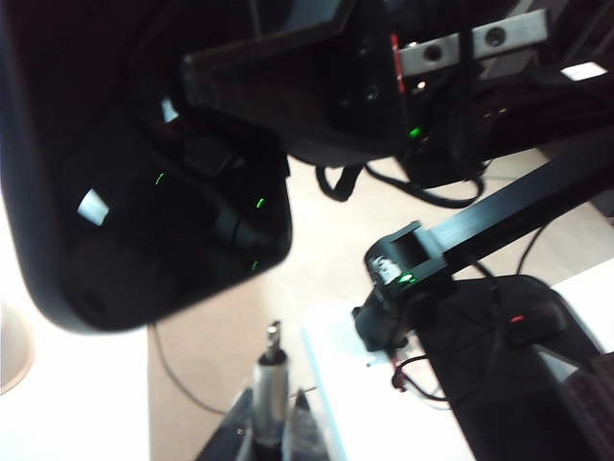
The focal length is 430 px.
From the viewpoint of this photo, pixel (x=544, y=74) is 278mm away.
The photo places pixel (x=435, y=427) at a depth of 452mm.
In this photo, of pixel (x=414, y=402) and pixel (x=79, y=297), the one closer to the camera is pixel (x=79, y=297).
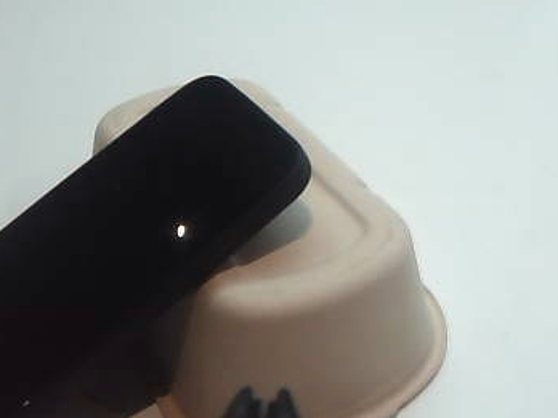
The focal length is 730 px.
From the viewpoint of this photo, pixel (x=451, y=98) is 435mm away.
The photo places the phone seen at (x=84, y=282) at a depth of 252mm.
In this photo, of pixel (x=101, y=297) and pixel (x=119, y=0), the one closer to the camera is pixel (x=101, y=297).
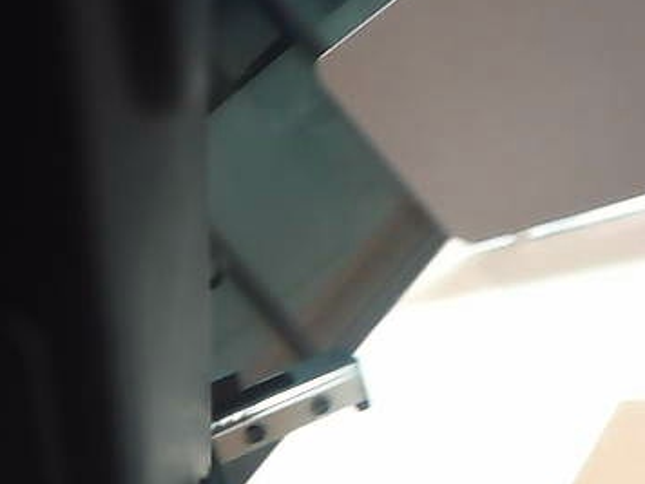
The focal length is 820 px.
From the viewpoint of this photo, pixel (x=464, y=84) is 959mm away.
The photo places pixel (x=249, y=247) at a depth of 3783mm.
In this photo, of pixel (x=386, y=127) and pixel (x=341, y=214), the one closer to the camera is pixel (x=386, y=127).
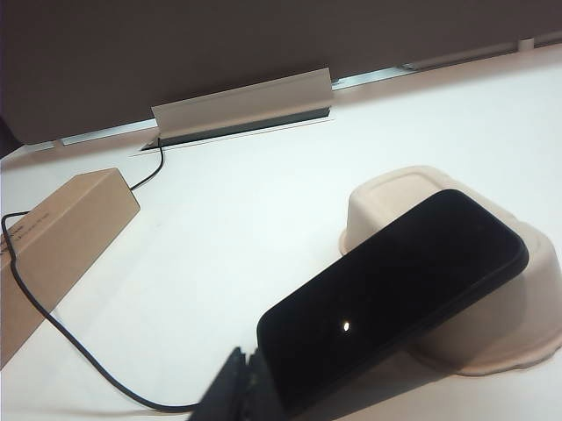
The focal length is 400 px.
From the viewpoint of this photo, the white bench seen at (x=262, y=237) is 412mm away.
The photo places the phone seen at (x=395, y=295) at a depth of 226mm.
In this photo, of pixel (x=335, y=153) and the off-white rounded stand seen at (x=527, y=298), the one closer to the camera is the off-white rounded stand seen at (x=527, y=298).
